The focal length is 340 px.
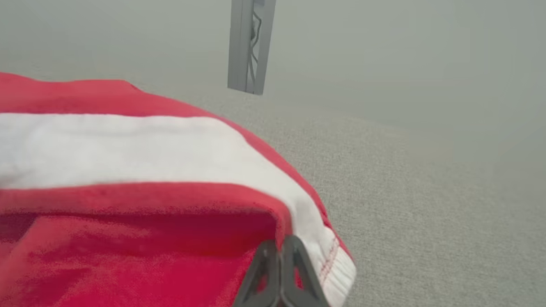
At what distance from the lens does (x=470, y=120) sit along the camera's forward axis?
62.8cm

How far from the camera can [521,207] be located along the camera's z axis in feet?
0.897

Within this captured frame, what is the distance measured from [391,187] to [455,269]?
0.261 feet

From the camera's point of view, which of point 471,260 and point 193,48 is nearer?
point 471,260

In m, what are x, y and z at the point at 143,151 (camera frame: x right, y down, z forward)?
(-0.041, 0.000, 0.111)

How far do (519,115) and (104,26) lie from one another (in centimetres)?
74.6

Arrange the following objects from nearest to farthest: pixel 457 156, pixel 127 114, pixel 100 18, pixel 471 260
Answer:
1. pixel 127 114
2. pixel 471 260
3. pixel 457 156
4. pixel 100 18

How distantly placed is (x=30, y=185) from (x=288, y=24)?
0.560 metres

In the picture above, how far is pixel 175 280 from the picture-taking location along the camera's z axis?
103mm

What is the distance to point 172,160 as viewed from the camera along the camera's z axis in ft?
0.349

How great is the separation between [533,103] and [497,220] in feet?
1.503

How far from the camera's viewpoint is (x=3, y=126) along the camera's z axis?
13.3 cm

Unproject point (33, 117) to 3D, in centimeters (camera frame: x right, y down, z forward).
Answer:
(-9.2, -1.3, 13.4)

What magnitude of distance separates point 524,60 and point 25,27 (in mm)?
869

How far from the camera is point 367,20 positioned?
0.589 metres

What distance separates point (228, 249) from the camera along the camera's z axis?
0.355 ft

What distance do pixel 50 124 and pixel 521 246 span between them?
284 mm

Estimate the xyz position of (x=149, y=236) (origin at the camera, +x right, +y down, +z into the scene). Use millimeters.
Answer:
(-39, 26, 104)

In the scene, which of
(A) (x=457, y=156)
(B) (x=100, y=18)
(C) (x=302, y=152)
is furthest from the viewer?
(B) (x=100, y=18)

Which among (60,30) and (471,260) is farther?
(60,30)

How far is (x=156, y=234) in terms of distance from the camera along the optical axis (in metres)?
0.105

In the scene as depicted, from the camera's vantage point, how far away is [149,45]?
2.153 feet

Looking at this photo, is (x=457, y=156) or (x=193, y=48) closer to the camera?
(x=457, y=156)
